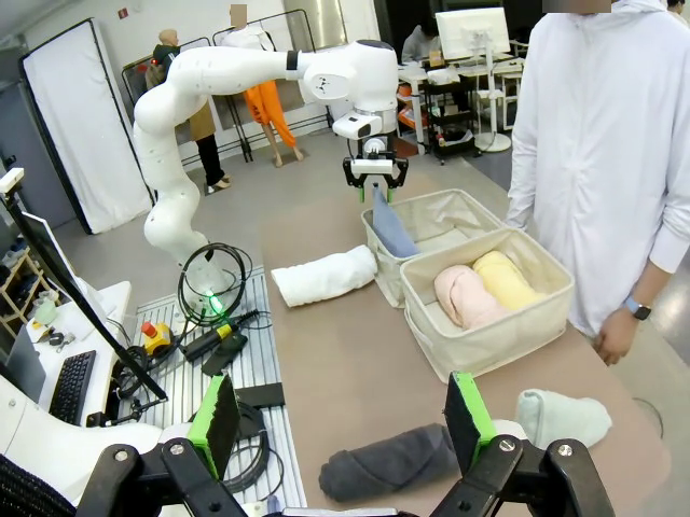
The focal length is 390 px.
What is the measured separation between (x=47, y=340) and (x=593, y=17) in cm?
179.1

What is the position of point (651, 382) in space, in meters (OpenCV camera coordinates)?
(1.393, 0.522, 1.329)

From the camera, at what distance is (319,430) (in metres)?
0.66

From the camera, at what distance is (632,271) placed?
0.61 meters

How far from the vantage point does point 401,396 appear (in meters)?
0.68

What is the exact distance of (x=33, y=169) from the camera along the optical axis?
10.849 feet

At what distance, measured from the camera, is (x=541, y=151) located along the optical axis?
0.74 metres

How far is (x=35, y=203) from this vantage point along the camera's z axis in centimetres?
351.5

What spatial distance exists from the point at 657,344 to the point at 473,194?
1.69 meters

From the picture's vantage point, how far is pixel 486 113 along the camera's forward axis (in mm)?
3284

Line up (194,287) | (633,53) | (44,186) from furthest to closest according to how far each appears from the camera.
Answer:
(44,186) > (194,287) > (633,53)

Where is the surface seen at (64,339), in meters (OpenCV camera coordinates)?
(-0.974, 0.249, 1.093)

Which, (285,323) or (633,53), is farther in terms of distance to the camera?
(285,323)

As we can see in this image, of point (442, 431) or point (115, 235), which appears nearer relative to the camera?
point (442, 431)

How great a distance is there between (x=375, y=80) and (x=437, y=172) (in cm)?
259.5

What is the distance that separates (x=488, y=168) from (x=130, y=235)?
10.966 ft

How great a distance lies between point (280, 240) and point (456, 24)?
267.0 cm

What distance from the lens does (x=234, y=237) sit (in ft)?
9.62

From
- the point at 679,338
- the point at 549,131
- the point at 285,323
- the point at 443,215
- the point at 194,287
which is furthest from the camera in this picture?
the point at 679,338

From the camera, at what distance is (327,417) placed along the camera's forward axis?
2.215 feet

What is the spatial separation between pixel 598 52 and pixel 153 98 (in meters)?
0.93

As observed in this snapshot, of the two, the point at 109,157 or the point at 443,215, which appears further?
the point at 109,157

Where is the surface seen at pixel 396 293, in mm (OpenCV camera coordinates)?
(110, 55, 838)
